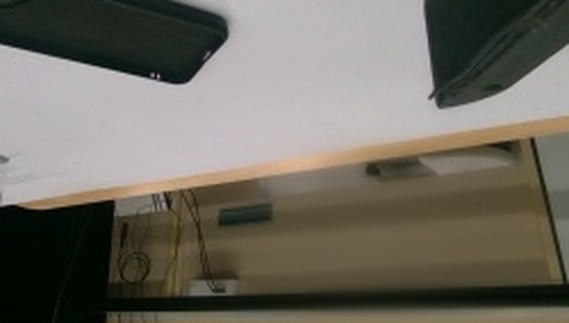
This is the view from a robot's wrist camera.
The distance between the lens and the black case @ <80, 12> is 272 millimeters.
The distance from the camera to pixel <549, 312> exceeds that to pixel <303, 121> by 825 millimeters.
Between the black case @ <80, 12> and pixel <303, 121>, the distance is 209 millimeters.
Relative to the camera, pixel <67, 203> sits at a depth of 738 millimeters.
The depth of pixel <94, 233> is 1580 millimeters.
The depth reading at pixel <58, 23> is 281 millimeters.
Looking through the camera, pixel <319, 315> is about 1476 millimeters away.
